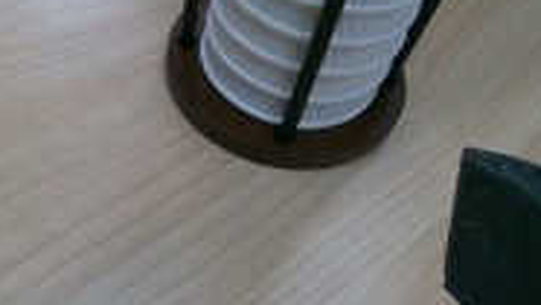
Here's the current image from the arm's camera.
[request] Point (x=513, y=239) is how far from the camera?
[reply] 9.0 centimetres
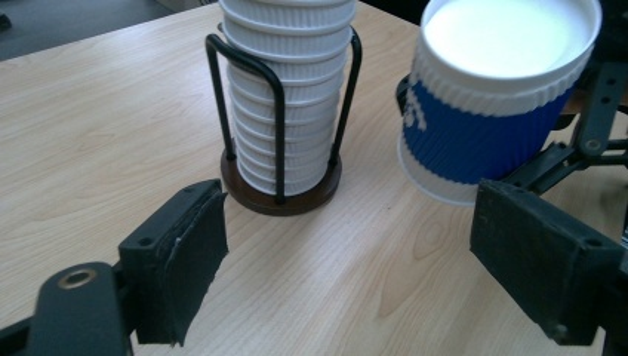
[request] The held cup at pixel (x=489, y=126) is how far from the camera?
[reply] 12.3 centimetres
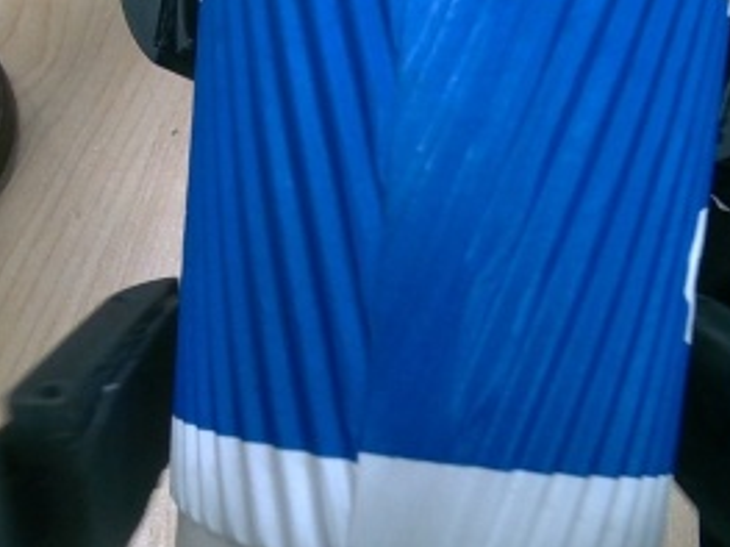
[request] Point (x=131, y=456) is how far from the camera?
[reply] 6.9 centimetres
